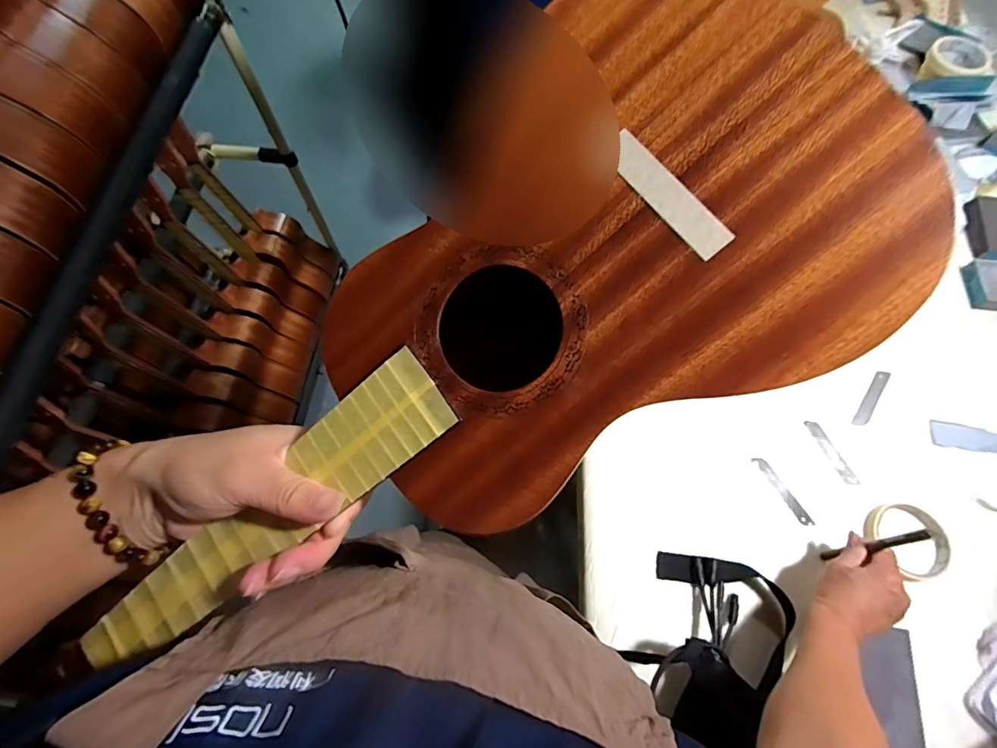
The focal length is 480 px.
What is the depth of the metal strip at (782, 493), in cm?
59.9
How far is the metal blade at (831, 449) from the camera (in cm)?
61.9
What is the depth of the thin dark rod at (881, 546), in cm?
51.6
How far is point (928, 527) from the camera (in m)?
0.551
